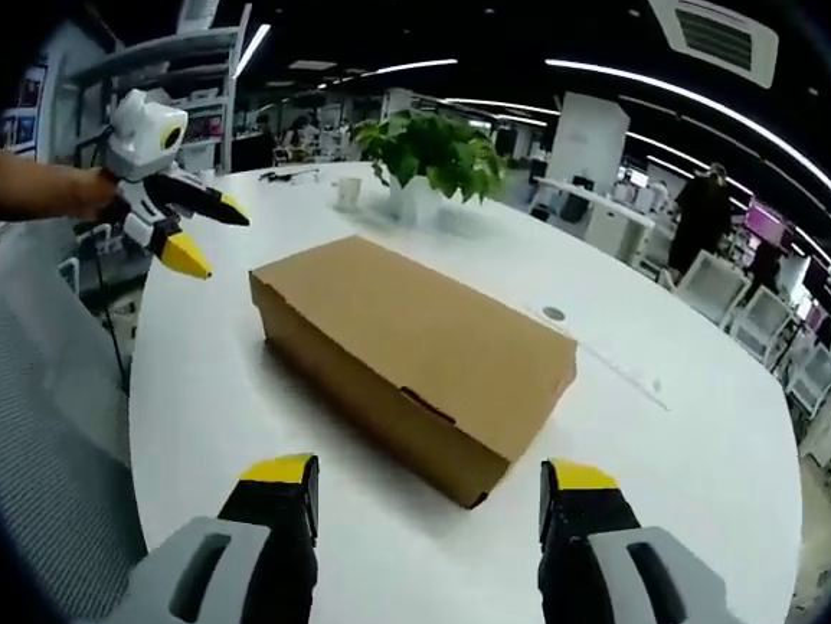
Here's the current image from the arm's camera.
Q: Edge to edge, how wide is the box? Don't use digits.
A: One hundred sixty-five millimetres.
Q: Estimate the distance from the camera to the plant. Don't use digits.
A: Five hundred eighty-seven millimetres.
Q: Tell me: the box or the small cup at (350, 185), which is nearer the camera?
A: The box.
